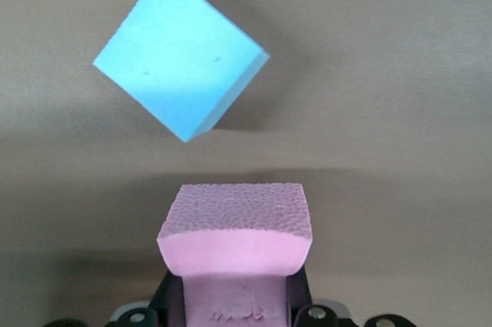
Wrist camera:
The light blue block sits 19 centimetres from the camera.
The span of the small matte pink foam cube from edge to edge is 6 centimetres.
